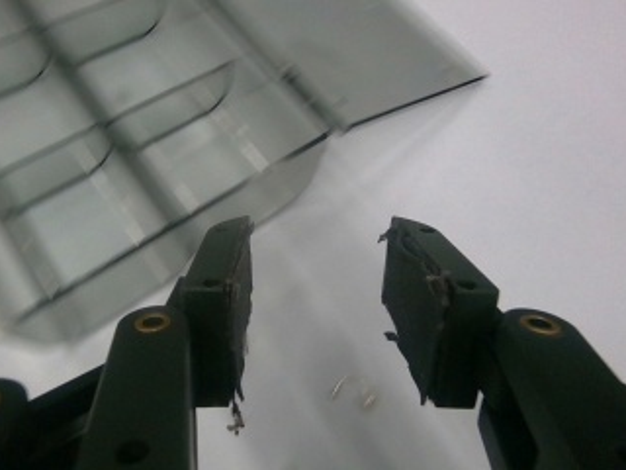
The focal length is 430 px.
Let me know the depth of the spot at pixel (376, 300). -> ~17.9 cm
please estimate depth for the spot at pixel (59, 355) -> ~14.7 cm
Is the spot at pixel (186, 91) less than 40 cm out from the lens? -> Yes
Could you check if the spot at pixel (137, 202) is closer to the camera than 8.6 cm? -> No
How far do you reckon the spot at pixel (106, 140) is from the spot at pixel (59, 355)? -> ~9.4 cm
